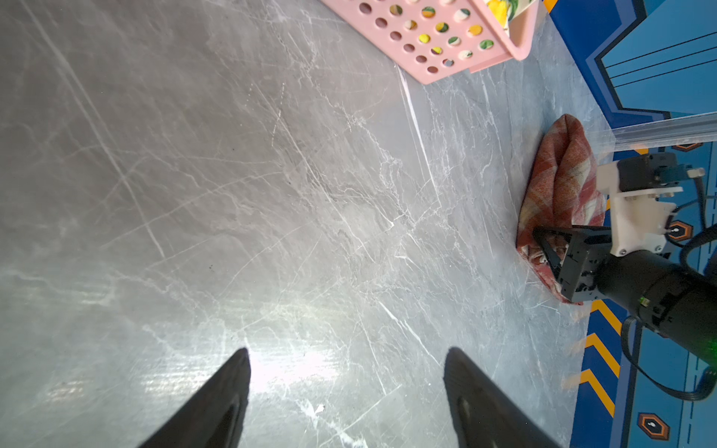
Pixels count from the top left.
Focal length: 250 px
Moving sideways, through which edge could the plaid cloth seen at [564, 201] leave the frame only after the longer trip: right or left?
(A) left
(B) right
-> A
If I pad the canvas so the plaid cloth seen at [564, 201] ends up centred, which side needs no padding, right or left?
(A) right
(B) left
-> B
